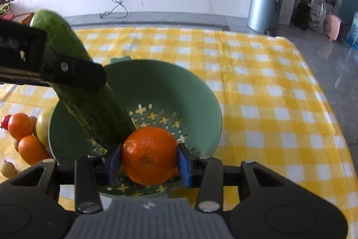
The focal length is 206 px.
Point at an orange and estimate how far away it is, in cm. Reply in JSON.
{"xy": [149, 154], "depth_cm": 11.9}
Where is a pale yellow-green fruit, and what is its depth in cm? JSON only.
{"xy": [43, 128], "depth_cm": 24.6}
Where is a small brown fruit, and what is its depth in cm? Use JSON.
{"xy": [8, 168], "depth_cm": 24.0}
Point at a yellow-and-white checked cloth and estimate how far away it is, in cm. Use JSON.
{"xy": [262, 85], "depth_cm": 35.4}
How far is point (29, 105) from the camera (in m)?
0.359
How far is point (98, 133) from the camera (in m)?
0.160
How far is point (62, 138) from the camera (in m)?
0.223
